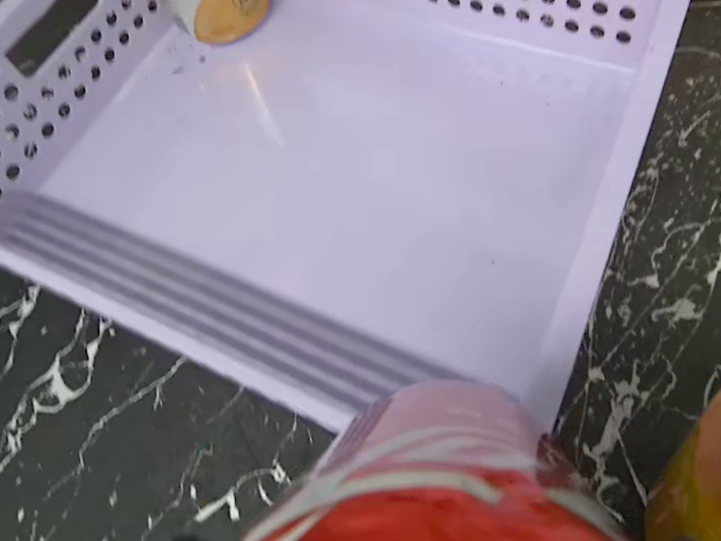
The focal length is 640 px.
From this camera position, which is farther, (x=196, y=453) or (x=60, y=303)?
(x=60, y=303)

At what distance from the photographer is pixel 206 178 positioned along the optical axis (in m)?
0.384

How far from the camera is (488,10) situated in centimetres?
36.7

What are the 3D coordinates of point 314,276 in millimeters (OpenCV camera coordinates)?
(-22, 1, 338)

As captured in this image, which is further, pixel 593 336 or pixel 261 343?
pixel 261 343

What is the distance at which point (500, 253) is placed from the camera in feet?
1.040

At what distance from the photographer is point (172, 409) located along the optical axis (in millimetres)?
323

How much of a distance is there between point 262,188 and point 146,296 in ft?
0.267

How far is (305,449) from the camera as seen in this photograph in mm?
298

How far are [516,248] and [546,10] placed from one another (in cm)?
13.5

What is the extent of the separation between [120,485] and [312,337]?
103 millimetres

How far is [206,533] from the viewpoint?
29.2cm

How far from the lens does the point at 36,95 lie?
38.6 cm

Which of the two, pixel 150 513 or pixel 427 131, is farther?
pixel 427 131

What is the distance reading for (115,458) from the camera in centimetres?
31.9

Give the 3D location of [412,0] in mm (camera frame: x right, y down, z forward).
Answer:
(35, -162, 394)

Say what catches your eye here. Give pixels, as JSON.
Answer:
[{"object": "red can", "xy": [426, 457]}]

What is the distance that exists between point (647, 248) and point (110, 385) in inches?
10.70
